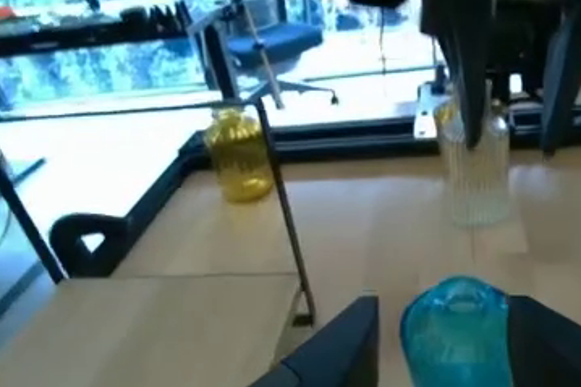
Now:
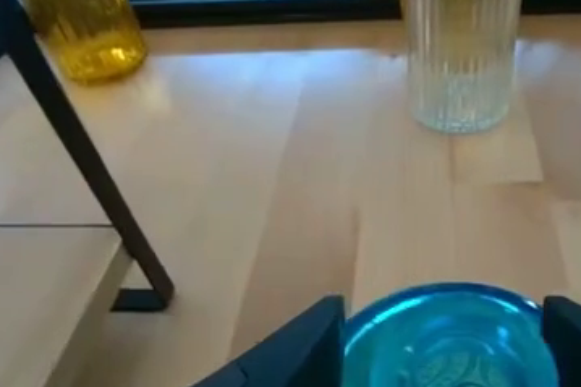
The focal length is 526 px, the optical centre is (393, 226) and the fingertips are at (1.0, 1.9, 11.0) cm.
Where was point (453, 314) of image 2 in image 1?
[462, 285]
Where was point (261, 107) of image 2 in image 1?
[350, 214]
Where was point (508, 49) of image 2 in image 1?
[505, 178]
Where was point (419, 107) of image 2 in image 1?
[452, 212]
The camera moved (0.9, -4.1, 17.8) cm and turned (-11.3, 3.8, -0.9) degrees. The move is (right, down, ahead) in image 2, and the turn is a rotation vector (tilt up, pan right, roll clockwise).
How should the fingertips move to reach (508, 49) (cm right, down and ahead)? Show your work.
Match in image 1: (505, 178)
Lens distortion: small
With the camera's turn undone = (505, 178) rotated by (11.3, -3.8, 0.9) degrees = (474, 73)
Shift in x = 474 − 508 = -34 px
Pixels from centre = 474 − 393 = 81 px
Depth = (focal length × move right − pixels from centre × move ahead) ÷ shift = (526 × 0.9 − 81 × 17.8) ÷ (-34) = (473.4 − 1441.8) ÷ (-34) = -968.4 ÷ (-34) = 28.5 cm
Right of the camera = (x − centre x) × depth ÷ focal length = (508 − 393) × 28.5 ÷ 526 = 6.2 cm
Down from the camera = (y − centre y) × depth ÷ focal length = (49 − 226) × 28.5 ÷ 526 = -9.6 cm
Offset = (right, down, depth) − fingertips = (6.2, -9.6, 28.5) − (1.0, 1.9, 11.0) = (5.2, -11.5, 17.5) cm
Between the fingers? no
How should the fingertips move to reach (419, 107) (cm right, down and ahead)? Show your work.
Match in image 1: (452, 212)
Lens distortion: small
With the camera's turn undone = (452, 212) rotated by (11.3, -3.8, 0.9) degrees = (419, 107)
Shift in x = 419 − 419 = 0 px, too small to triangulate
Estimated depth ≈ 30.0 cm
Right of the camera = (x − centre x) × depth ÷ focal length = (419 − 393) × 30.0 ÷ 526 = 1.5 cm
Down from the camera = (y − centre y) × depth ÷ focal length = (107 − 226) × 30.0 ÷ 526 = -6.8 cm
Offset = (right, down, depth) − fingertips = (1.5, -6.8, 30.0) − (1.0, 1.9, 11.0) = (0.5, -8.7, 19.0) cm
Between the fingers? no
